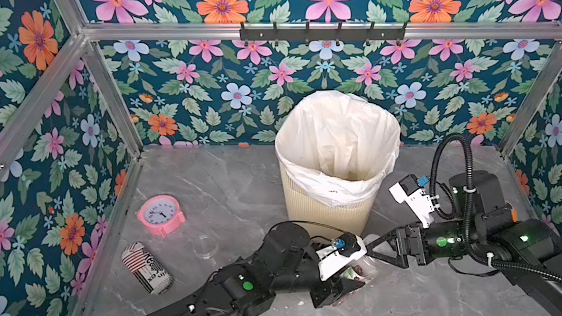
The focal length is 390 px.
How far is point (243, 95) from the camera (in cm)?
111.4
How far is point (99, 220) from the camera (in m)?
1.066
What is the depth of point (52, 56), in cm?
86.5
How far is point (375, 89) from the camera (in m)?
1.108
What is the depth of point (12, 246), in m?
0.760
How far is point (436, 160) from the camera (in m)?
0.624
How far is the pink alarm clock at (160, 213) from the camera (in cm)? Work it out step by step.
Physical span ≈ 10.4 cm
Opposite edges: (144, 225), (177, 201)
Span in pixels = √((177 - 144)² + (225 - 201)²) = 41 px
Distance = focal length × physical span / span in pixels = 390 × 10.4 / 41 = 98.9 cm
